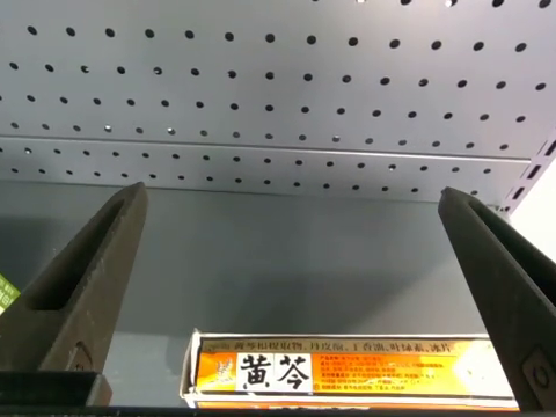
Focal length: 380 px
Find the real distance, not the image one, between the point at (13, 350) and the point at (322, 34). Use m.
0.230 m
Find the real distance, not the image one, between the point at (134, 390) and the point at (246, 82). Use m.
0.218 m
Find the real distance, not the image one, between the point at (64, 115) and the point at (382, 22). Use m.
0.241 m
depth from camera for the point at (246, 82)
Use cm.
26.4 cm
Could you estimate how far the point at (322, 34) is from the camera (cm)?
23.7 cm
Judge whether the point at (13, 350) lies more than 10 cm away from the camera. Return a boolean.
False
